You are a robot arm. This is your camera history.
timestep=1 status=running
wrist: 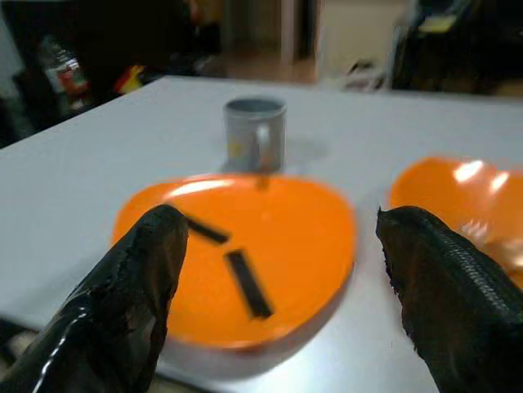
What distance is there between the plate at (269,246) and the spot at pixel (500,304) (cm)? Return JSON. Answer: {"result_cm": 24}
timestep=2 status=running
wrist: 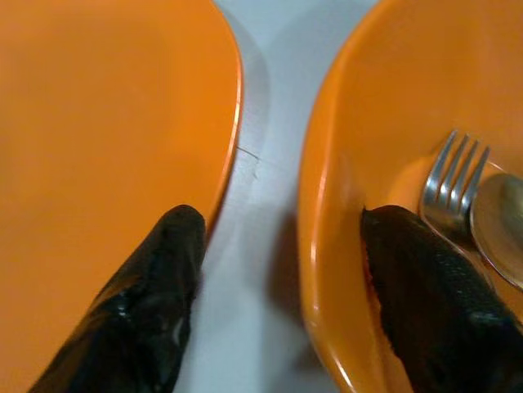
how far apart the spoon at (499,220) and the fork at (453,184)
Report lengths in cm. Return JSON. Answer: {"result_cm": 2}
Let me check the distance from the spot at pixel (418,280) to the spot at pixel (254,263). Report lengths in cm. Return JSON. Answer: {"result_cm": 6}
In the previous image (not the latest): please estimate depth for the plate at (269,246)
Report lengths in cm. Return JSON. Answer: {"result_cm": 30}
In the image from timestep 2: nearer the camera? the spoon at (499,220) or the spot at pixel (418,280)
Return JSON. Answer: {"result": "spot at pixel (418,280)"}
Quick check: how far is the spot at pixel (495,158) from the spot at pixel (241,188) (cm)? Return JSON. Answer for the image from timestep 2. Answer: {"result_cm": 9}
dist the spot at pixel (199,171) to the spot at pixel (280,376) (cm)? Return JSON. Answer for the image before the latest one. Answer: {"result_cm": 27}
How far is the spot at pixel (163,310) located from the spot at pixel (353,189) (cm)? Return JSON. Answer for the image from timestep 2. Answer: {"result_cm": 6}
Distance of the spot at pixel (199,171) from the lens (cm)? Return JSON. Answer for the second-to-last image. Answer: {"result_cm": 42}
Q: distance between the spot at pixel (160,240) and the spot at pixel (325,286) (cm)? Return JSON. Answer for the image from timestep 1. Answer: {"result_cm": 19}
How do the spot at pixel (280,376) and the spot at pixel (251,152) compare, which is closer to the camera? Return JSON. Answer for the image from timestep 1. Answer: {"result": "spot at pixel (280,376)"}
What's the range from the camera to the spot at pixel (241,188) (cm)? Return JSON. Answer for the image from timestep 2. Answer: {"result_cm": 12}
